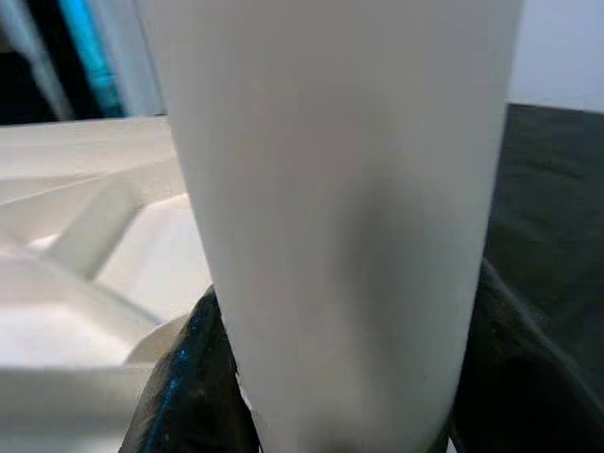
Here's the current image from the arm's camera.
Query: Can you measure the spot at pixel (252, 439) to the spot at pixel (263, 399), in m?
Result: 0.01
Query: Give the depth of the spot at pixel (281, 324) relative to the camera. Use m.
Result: 0.05
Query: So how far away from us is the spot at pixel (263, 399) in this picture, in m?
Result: 0.06
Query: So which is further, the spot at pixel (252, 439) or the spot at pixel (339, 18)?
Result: spot at pixel (252, 439)
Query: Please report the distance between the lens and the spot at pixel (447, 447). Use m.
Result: 0.07
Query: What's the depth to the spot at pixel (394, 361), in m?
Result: 0.05
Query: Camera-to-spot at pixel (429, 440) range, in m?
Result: 0.06
